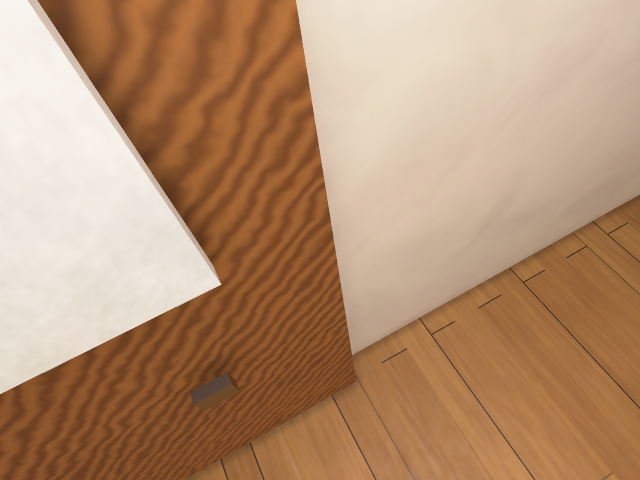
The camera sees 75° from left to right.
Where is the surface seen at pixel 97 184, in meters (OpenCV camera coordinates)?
(-0.227, -0.057, 0.427)

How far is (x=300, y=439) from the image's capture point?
1.72m

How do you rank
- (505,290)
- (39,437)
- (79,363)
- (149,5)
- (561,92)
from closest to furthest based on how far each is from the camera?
1. (149,5)
2. (79,363)
3. (39,437)
4. (561,92)
5. (505,290)

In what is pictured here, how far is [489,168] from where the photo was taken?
1.20 m

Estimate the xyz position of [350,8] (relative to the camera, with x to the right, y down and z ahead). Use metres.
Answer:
(0.046, -0.348, 0.629)

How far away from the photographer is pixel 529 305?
1920 mm

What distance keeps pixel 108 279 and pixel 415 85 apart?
0.64m

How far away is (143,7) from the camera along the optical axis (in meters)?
0.40

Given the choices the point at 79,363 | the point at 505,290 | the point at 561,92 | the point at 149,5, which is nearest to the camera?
the point at 149,5

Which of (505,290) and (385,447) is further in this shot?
(505,290)

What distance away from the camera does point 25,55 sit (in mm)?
318

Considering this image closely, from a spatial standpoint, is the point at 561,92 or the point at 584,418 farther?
the point at 584,418

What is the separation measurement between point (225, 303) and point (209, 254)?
0.575ft

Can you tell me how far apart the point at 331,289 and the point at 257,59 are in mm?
651

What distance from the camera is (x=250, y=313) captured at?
3.086 feet

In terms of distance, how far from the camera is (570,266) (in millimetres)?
2001

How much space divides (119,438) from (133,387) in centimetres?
27.7

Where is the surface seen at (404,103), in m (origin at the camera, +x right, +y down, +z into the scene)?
(0.169, -0.273, 0.836)

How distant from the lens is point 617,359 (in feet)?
5.75

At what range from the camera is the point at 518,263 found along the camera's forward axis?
204.0 cm

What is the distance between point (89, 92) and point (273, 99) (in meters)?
0.24

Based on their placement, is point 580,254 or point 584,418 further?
point 580,254

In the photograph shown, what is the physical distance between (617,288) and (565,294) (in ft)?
0.76
